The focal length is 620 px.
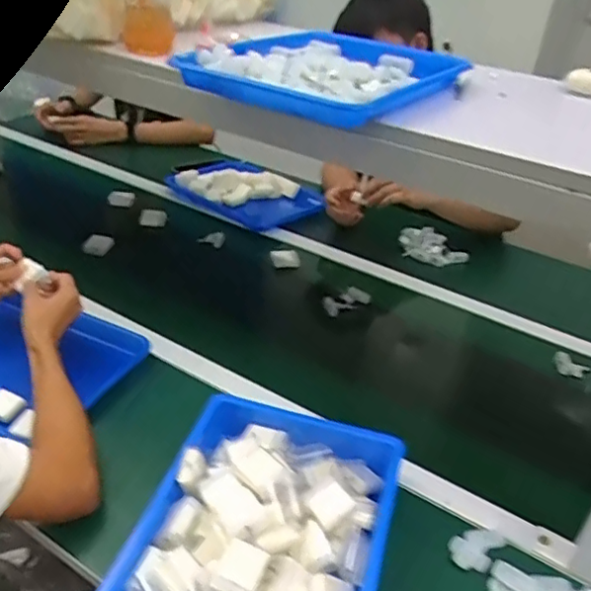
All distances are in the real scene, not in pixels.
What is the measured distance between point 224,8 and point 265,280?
50.5cm

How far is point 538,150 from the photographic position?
2.466ft

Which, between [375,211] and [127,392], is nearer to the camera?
[127,392]

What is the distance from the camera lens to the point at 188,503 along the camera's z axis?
62.7 cm

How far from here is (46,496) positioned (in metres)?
0.623

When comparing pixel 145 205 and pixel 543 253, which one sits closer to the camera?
pixel 543 253

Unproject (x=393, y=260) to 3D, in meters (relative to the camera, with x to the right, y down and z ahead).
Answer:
(0.170, -0.061, 1.067)

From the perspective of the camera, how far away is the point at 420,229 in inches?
42.28

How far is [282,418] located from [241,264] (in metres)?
0.515

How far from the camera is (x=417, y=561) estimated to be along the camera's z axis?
64.8cm

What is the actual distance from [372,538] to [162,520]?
0.212 meters

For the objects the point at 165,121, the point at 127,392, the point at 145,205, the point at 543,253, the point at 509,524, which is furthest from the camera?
the point at 165,121

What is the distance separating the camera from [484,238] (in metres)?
1.035

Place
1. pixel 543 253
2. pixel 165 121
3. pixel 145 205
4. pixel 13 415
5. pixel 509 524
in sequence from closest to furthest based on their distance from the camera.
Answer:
pixel 509 524 → pixel 13 415 → pixel 543 253 → pixel 145 205 → pixel 165 121

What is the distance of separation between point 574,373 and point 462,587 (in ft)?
1.219

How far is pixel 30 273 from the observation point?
2.785 feet

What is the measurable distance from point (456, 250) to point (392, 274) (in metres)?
0.132

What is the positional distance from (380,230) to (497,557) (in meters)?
0.590

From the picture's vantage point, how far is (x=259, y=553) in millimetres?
557

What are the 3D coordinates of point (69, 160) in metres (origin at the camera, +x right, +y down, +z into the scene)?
(-0.473, -0.283, 1.291)

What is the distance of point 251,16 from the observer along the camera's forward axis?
100.3 cm

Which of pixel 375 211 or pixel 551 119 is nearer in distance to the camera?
pixel 551 119

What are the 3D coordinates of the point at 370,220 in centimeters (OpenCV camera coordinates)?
(13.1, -13.1, 108.1)
